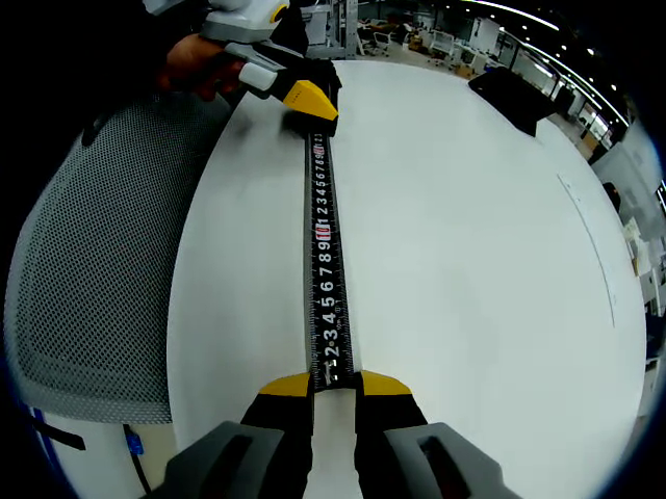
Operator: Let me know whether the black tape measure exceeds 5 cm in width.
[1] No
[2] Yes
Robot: 1
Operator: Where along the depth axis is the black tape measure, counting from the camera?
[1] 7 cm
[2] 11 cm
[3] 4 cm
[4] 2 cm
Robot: 2
